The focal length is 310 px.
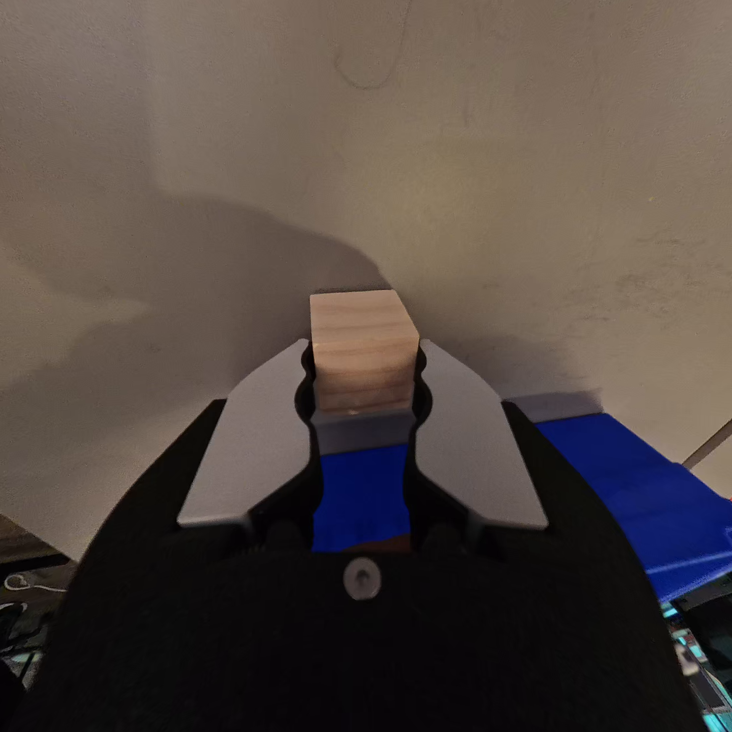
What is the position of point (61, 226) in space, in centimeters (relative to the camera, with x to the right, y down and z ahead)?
(-10.7, -4.9, 10.8)

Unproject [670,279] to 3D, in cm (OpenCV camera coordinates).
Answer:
(16.8, -4.8, 17.0)

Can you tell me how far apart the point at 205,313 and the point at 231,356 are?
25 millimetres

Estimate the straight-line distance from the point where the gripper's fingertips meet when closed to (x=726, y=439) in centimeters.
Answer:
41.4

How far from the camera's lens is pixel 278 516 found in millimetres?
67

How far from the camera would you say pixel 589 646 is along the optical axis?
0.139ft

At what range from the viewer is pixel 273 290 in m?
0.14

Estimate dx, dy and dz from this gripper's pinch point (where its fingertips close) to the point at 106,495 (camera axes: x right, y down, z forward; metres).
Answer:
(-0.169, 0.094, 0.057)

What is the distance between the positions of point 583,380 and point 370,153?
0.20 meters

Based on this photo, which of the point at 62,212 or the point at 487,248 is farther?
the point at 487,248

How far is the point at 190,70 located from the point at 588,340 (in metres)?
0.23

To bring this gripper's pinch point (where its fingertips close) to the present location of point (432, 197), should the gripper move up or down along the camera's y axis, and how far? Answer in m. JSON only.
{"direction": "up", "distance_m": 0.058}

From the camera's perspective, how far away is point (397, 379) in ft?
0.41

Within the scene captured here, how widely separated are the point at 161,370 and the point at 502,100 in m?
0.18

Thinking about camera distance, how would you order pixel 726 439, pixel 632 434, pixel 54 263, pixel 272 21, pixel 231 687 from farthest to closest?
1. pixel 726 439
2. pixel 632 434
3. pixel 54 263
4. pixel 272 21
5. pixel 231 687

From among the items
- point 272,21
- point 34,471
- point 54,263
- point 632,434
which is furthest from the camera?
point 632,434

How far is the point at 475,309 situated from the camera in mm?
161

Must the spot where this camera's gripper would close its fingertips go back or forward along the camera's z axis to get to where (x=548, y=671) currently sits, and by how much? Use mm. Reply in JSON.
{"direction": "back", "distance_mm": 103}

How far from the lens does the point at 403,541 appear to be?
0.523ft

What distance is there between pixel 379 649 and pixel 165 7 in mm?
151

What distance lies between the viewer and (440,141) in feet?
0.37

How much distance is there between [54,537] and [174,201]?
0.26 meters

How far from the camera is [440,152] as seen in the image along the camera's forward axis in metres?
0.11

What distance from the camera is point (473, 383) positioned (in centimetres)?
9.9

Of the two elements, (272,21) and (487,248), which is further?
(487,248)

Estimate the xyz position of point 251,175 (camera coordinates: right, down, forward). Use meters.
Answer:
(-0.040, -0.067, 0.108)
